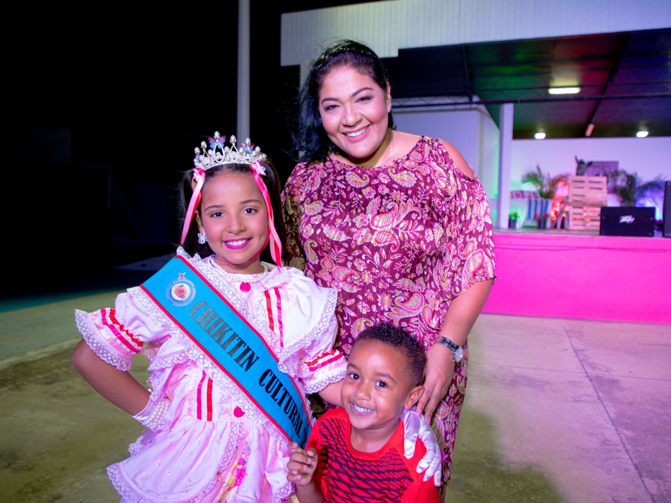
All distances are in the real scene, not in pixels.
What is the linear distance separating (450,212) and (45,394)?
3123 mm

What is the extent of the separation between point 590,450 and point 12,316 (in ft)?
17.5

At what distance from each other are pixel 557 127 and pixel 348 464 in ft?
54.4

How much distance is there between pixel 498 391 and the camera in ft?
11.3

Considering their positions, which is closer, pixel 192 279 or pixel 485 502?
pixel 192 279

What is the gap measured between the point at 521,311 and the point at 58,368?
4800 mm

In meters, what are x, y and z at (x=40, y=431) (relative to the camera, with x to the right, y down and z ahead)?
(-1.69, 1.03, 2.71)

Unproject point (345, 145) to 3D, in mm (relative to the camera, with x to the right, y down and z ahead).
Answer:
(28, -301, 1357)

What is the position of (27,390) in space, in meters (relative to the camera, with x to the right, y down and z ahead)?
(-2.12, 0.96, 3.26)

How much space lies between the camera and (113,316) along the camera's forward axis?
3.62ft

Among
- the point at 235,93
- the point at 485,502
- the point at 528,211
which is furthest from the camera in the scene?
the point at 528,211

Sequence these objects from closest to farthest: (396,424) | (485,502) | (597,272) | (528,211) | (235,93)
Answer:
(396,424) < (485,502) < (597,272) < (235,93) < (528,211)

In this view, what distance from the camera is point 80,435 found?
2.69 metres

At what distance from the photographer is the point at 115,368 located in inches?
44.2

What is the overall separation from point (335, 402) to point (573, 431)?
221 cm

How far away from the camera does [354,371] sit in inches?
46.4

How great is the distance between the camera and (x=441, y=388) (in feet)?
4.04

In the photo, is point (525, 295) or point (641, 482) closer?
point (641, 482)

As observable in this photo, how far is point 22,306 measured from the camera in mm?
5486

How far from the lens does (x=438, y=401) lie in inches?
48.4

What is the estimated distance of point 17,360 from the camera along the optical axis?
3749mm

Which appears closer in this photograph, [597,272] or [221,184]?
[221,184]

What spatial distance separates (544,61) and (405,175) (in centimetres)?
958
